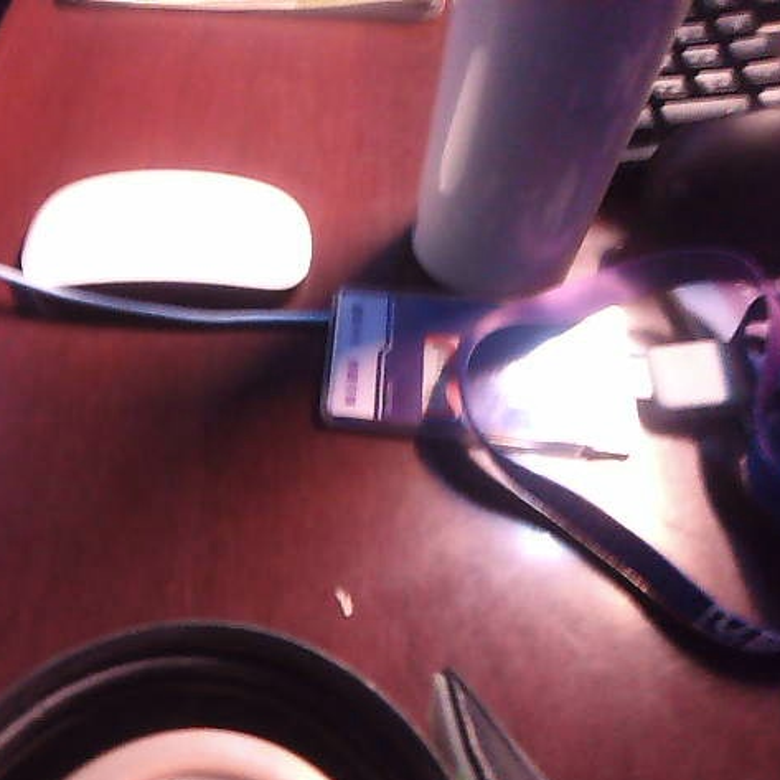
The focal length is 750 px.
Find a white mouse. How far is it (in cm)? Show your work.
Pixel: (167, 231)
Edges: (29, 225), (311, 232)
Size in pixels = √((311 − 29)² + (232 − 225)²) = 282 px
Real size ≈ 11.4 cm
Depth = focal length × real size ÷ size in pixels = 750 × 11.4 ÷ 282 = 30.3 cm
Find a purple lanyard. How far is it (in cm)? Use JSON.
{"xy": [634, 561], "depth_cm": 22.1}
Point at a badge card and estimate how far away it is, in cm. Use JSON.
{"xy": [380, 380], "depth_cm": 26.3}
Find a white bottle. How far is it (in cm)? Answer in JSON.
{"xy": [535, 132], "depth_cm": 23.2}
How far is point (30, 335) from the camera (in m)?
0.280
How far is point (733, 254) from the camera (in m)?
0.270
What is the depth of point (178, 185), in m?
0.313
